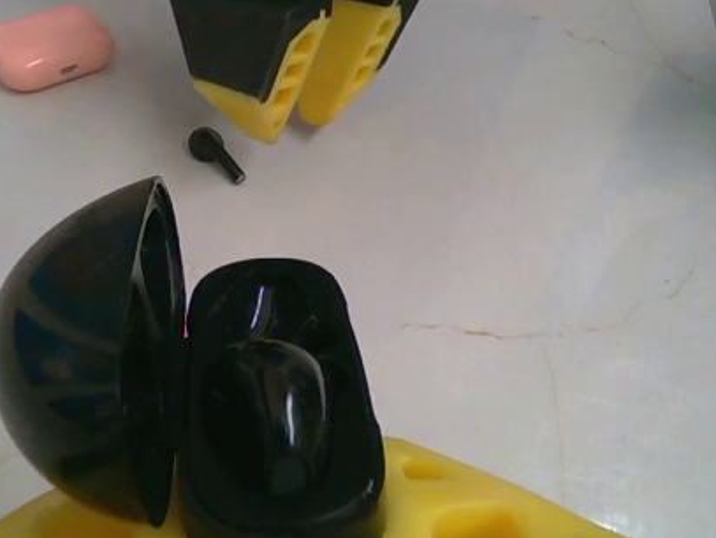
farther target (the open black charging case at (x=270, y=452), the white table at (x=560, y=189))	white table
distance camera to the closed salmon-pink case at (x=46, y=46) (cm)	30.5
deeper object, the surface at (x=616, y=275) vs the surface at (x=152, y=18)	surface at (x=152, y=18)
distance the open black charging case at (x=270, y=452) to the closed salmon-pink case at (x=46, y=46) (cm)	30.4
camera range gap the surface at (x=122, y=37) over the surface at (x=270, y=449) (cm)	28.7
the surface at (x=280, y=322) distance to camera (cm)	9.1
